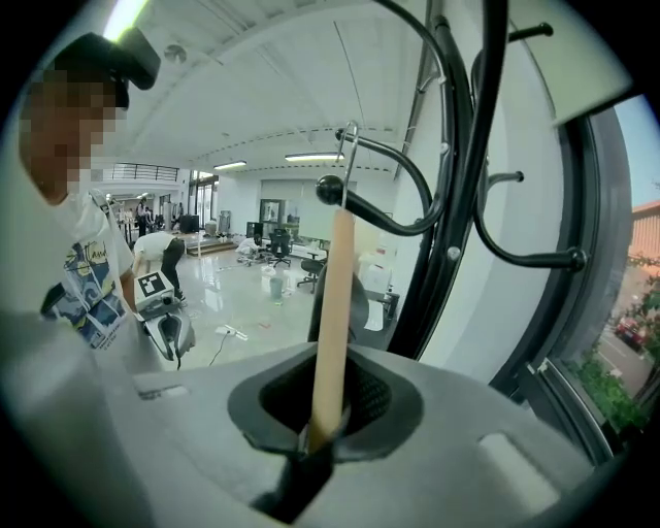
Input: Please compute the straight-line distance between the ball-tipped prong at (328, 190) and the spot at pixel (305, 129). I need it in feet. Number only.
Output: 10.5
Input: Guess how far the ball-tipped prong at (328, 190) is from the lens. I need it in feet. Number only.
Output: 0.4
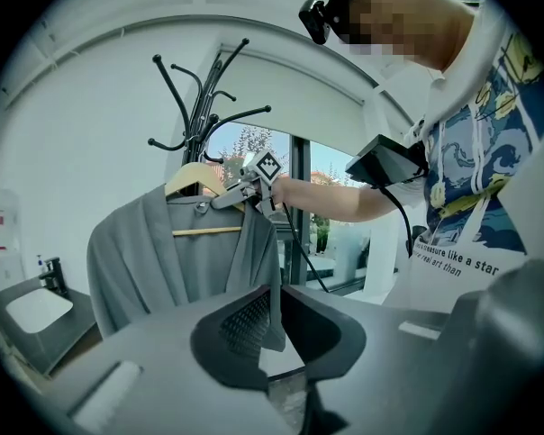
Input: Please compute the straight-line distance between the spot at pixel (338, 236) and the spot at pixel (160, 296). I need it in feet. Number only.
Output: 4.3
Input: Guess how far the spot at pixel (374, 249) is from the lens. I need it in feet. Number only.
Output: 3.5
